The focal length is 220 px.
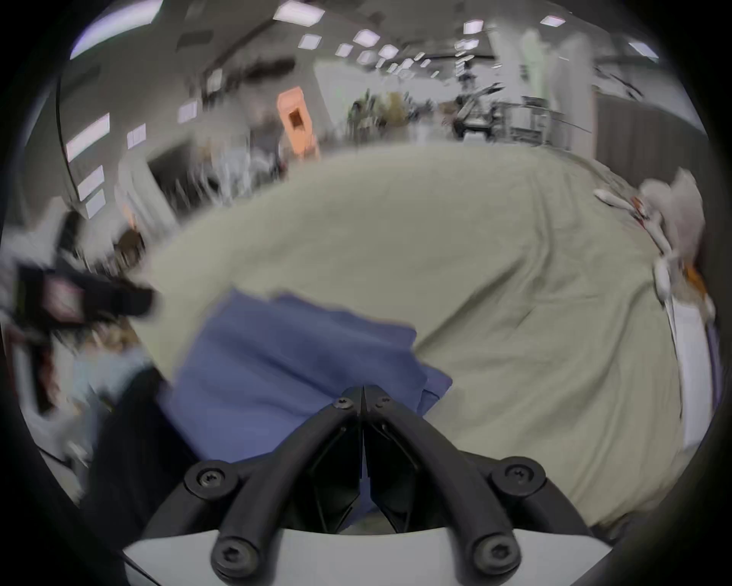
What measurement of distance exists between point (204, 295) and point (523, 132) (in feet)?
18.232

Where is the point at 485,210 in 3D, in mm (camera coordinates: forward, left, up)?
(306, -197, 137)

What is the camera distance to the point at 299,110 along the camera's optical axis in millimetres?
5006

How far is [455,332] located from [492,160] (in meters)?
0.633

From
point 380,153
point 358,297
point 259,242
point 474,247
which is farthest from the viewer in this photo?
point 380,153

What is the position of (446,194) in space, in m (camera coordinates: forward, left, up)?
(0.366, -0.152, 0.187)

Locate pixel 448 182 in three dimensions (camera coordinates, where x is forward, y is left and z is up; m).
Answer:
(0.414, -0.179, 0.244)

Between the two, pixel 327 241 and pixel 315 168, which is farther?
pixel 315 168

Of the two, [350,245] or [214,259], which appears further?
[214,259]

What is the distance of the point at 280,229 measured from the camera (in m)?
0.395

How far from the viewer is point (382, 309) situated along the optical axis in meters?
0.208

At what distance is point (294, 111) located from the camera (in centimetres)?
501.9

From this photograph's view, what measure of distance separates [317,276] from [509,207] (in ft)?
1.102

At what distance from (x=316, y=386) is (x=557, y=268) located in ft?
0.948

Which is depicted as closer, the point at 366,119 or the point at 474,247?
the point at 474,247

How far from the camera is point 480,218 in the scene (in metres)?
0.292

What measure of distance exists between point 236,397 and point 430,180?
0.512 meters

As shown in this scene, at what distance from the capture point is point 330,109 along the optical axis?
195.27 inches

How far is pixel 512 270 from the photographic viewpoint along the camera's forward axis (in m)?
0.207

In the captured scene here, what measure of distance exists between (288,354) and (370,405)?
9.8 centimetres

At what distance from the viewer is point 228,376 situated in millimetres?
152

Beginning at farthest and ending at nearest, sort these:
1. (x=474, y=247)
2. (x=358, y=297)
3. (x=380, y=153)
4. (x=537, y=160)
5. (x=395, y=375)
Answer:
(x=380, y=153)
(x=537, y=160)
(x=474, y=247)
(x=358, y=297)
(x=395, y=375)

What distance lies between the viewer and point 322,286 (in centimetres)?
24.9
